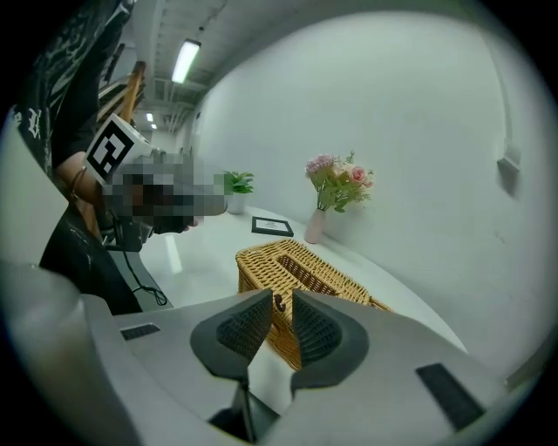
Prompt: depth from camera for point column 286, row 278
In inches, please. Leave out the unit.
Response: 6.8

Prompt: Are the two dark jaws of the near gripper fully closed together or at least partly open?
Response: They are at least partly open, with a gap between them.

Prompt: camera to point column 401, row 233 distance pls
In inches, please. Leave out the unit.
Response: 15.1

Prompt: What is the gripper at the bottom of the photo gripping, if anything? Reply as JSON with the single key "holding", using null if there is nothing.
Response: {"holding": null}

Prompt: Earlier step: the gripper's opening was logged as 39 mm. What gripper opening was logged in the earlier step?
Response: 39 mm

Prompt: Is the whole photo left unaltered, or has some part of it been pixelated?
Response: An area on the left side has been pixelated.

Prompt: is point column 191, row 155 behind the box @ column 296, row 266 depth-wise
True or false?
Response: True.

